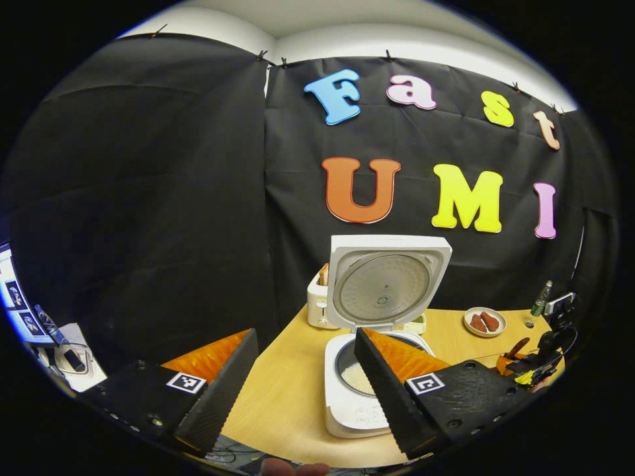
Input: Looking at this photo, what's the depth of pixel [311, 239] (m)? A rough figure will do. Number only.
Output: 0.88
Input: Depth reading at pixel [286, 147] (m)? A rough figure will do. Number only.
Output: 0.82
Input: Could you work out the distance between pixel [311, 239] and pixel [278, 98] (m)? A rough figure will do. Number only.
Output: 0.78
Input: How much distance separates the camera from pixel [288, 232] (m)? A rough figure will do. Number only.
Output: 0.91
